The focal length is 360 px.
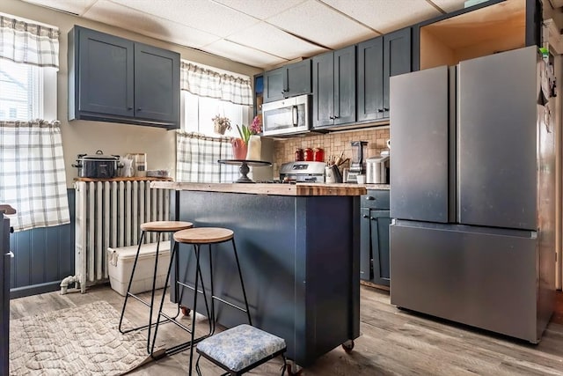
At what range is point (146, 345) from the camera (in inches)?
83.9

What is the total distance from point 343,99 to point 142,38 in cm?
221

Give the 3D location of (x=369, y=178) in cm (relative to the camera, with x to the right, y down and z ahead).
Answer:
(86, -9, 346)

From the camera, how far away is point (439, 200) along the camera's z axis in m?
2.51

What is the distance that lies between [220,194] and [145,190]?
1540 mm

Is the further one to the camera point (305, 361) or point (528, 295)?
point (528, 295)

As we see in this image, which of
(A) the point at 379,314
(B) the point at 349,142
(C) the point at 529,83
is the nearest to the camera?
(C) the point at 529,83

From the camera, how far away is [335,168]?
408cm

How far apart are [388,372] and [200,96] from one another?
344cm

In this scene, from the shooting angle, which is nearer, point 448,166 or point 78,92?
point 448,166

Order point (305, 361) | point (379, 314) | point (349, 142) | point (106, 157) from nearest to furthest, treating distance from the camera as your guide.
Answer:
point (305, 361) → point (379, 314) → point (106, 157) → point (349, 142)

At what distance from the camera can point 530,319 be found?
2.15 m

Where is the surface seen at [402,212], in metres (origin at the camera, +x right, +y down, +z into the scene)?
(0.92, 0.19, 2.71)

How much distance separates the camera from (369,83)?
357 cm

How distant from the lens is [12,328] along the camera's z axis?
2361 millimetres

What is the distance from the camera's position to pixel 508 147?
221 cm

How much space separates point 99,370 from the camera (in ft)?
6.12

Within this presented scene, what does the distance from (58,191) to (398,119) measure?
116 inches

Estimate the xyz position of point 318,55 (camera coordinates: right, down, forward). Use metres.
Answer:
(0.42, -1.49, 4.03)

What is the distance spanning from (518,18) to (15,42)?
413cm

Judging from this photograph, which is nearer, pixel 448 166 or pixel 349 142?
pixel 448 166

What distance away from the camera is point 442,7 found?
10.1ft

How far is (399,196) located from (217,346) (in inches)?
70.1
